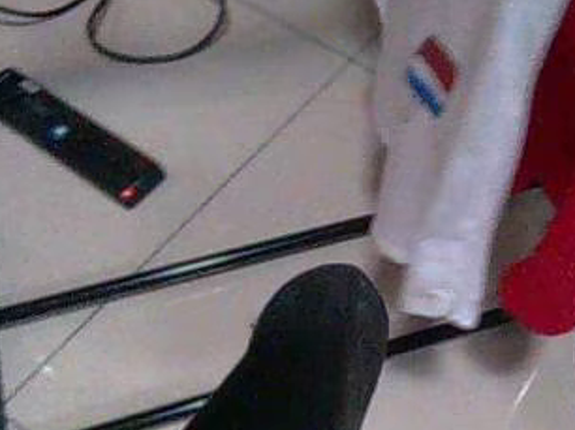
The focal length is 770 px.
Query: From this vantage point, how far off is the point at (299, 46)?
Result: ~1.024 meters.
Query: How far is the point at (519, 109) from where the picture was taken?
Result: ~0.438 meters.
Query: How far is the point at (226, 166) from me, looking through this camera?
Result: ~0.933 meters.
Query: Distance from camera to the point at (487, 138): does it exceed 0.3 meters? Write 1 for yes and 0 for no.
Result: 1
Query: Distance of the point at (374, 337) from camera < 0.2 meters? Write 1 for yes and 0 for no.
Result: 1
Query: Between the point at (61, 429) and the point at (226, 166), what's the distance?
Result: ~0.343 meters.
